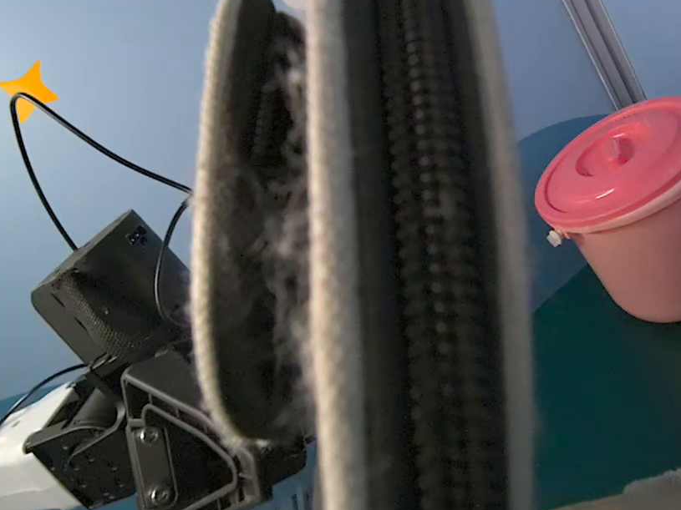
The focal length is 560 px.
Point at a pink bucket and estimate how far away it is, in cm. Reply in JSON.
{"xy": [633, 193], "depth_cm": 57.8}
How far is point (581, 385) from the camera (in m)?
0.67
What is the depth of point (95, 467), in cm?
32.5
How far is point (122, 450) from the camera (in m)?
0.32
